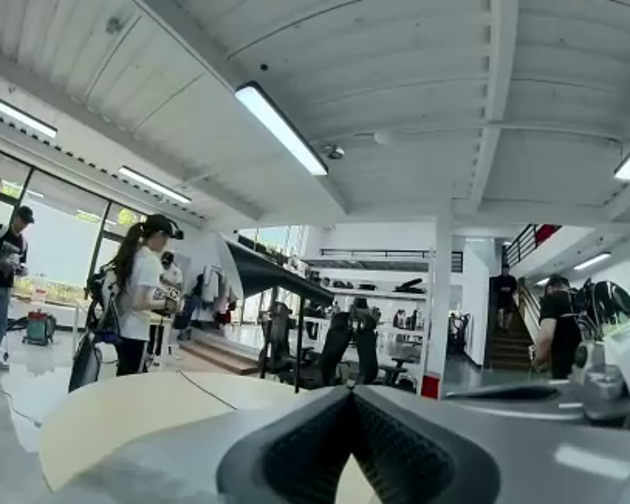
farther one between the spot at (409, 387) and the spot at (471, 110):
spot at (409, 387)
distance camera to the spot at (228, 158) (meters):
2.53
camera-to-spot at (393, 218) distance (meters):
2.90
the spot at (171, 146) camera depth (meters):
2.35
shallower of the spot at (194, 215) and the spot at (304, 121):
spot at (304, 121)
